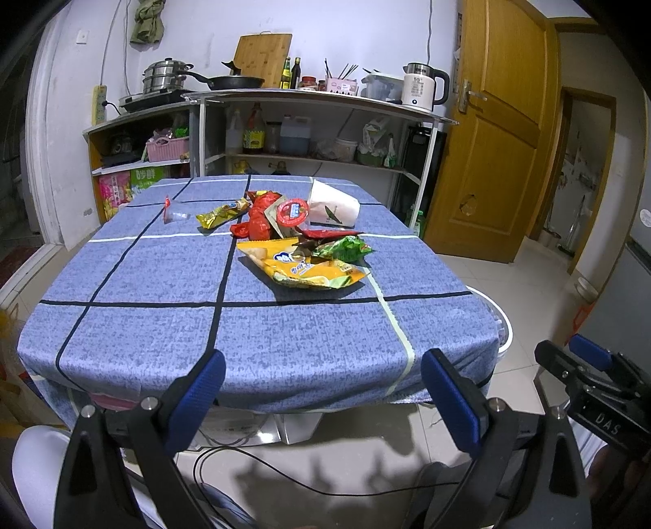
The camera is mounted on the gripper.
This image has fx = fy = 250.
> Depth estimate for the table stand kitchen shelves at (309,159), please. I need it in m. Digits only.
1.177
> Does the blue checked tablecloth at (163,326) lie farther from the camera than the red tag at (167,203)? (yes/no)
no
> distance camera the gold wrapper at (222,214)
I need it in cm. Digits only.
36.1
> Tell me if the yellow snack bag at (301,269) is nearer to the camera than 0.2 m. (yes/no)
no
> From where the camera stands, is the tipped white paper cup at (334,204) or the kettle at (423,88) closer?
tipped white paper cup
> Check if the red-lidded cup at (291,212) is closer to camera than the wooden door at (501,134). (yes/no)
yes
